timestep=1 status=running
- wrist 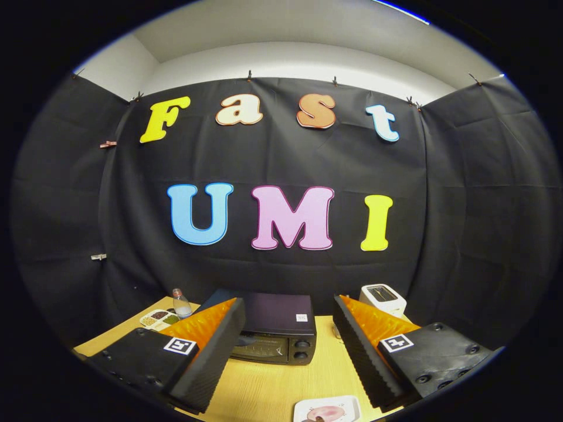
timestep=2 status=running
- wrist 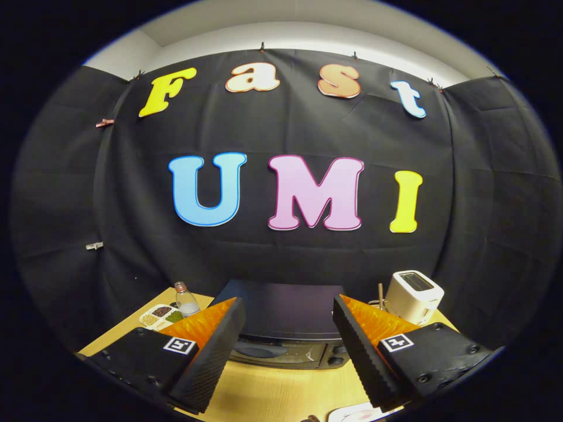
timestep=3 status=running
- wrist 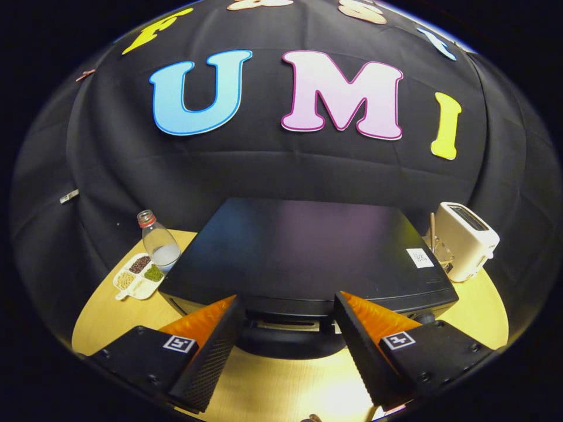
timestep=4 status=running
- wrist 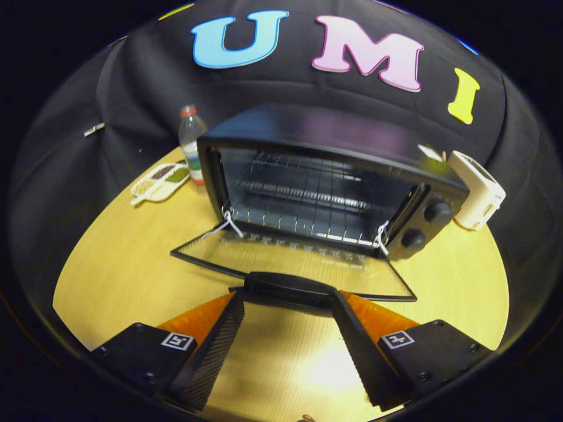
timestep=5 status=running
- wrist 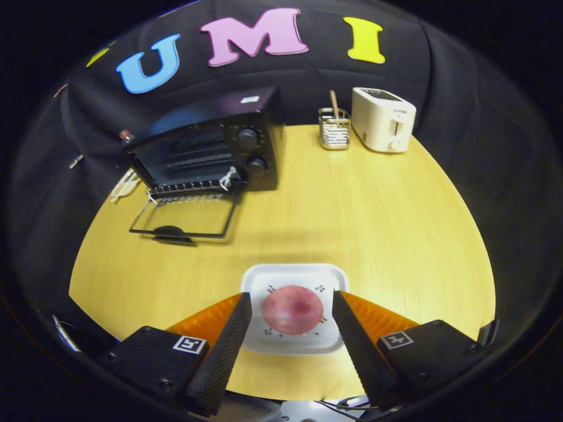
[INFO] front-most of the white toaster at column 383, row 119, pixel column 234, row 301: Pixel column 234, row 301.
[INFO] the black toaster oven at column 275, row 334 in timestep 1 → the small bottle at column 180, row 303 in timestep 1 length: 34.2 cm.
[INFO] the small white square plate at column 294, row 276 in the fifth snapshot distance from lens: 27.3 cm.
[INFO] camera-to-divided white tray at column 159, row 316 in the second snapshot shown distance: 47.8 cm.
